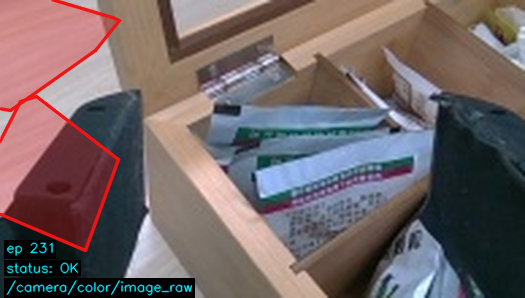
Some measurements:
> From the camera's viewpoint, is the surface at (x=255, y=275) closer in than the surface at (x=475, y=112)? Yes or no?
No
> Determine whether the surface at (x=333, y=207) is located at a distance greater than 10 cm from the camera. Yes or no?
Yes
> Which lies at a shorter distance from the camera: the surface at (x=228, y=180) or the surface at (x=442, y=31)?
The surface at (x=228, y=180)
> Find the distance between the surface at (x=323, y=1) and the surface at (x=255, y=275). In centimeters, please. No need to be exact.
~12 cm
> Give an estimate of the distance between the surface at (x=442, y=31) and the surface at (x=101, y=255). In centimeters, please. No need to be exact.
~23 cm
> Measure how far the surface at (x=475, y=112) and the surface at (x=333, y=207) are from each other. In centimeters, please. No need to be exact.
~12 cm
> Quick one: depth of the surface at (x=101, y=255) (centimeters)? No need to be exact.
~8 cm
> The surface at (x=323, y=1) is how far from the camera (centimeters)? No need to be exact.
~25 cm
